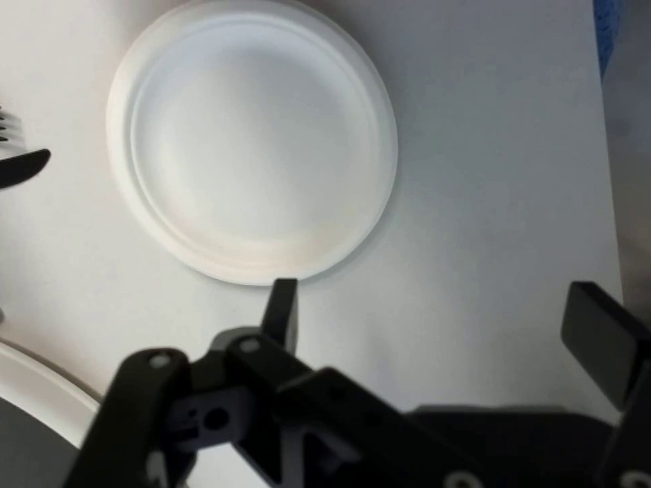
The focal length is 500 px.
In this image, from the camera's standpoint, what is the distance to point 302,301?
304 millimetres

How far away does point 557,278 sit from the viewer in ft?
0.958

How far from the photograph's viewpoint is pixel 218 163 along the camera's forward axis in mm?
275

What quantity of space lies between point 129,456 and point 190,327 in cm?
24.0

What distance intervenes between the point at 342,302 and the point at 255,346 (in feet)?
0.628

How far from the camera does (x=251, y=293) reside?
0.305 m

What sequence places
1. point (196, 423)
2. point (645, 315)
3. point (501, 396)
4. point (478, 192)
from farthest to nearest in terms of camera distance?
1. point (645, 315)
2. point (501, 396)
3. point (478, 192)
4. point (196, 423)

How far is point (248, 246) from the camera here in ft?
0.948

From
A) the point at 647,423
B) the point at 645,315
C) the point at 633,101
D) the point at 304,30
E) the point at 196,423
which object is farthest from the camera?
the point at 645,315

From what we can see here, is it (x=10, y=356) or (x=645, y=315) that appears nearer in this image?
(x=10, y=356)

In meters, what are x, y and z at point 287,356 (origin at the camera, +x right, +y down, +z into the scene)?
(-0.009, 0.025, 0.111)

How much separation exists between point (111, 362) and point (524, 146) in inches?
11.24

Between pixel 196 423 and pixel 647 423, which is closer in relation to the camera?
pixel 647 423

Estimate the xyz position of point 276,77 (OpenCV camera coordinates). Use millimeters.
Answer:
(-25, -86, 256)

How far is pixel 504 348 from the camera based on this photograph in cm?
31.0

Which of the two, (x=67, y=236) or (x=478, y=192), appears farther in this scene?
(x=67, y=236)

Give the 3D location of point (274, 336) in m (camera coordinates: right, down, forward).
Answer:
(-0.013, 0.023, 0.124)

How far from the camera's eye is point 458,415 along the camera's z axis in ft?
0.310

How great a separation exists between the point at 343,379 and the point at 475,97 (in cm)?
20.8

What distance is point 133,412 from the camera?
0.301ft

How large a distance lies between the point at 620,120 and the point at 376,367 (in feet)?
1.022

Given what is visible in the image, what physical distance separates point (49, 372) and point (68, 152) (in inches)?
5.45

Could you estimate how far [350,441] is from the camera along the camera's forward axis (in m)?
0.079
